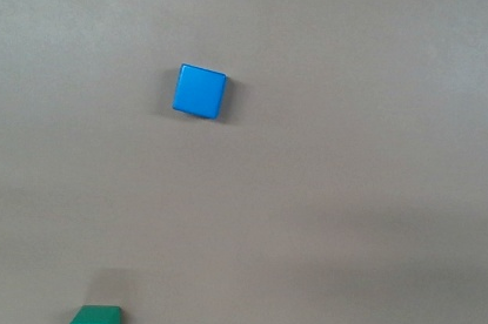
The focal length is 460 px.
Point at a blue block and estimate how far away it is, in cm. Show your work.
Location: (199, 90)
Edge pixels: (176, 86), (222, 97)
Size in pixels = sqrt((222 - 176)**2 + (97 - 86)**2) = 47 px
Actual size ~ 5.1 cm
Distance = focal length * actual size / size in pixels = 460 * 5.1 / 47 = 49.9 cm
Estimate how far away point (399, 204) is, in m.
0.578
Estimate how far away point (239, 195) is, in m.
0.570
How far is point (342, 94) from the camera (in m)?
0.546
